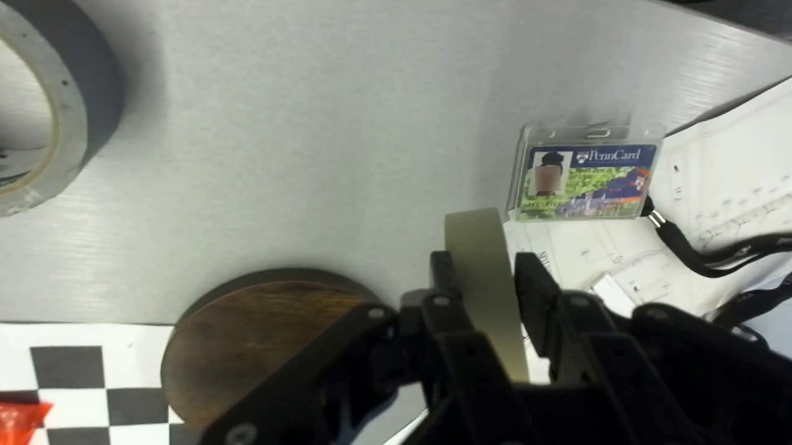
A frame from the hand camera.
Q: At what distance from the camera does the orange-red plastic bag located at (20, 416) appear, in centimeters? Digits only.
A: 31.0
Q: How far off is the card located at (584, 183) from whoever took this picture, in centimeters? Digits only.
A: 31.2
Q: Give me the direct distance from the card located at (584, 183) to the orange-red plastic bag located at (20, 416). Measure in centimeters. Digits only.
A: 41.7
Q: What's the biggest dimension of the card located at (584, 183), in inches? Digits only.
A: 3.6
